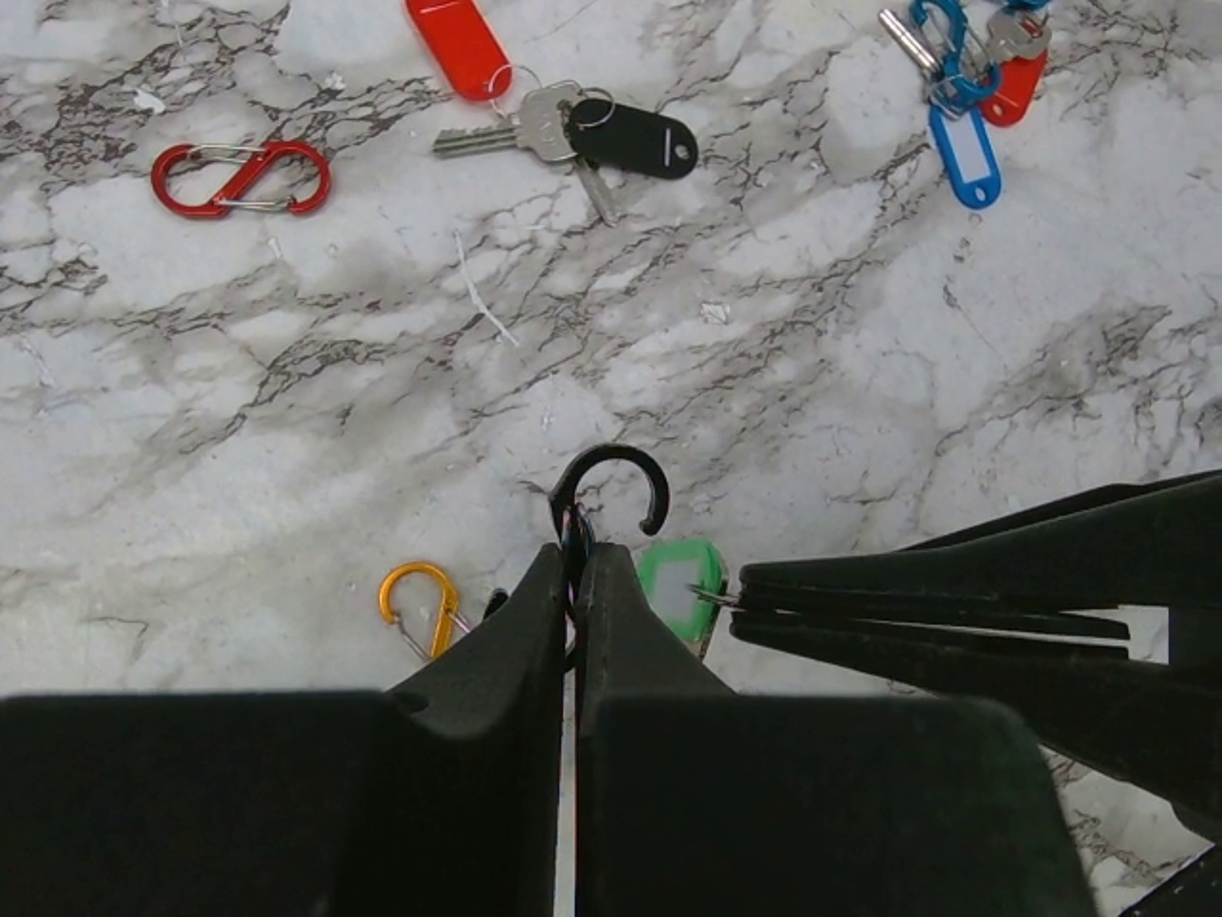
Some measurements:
If objects are stored in an array ordered by image column, with index 0 at the left, which gets index 0: the blue tag at (965, 148) or the black tag at (617, 134)?
1. the black tag
2. the blue tag
-> 1
Splitting the picture with one vertical line so the black tag at (617, 134) and the red tag at (1003, 109) land on different sides, which side gets the red tag at (1003, 109): left or right?
1. left
2. right
-> 2
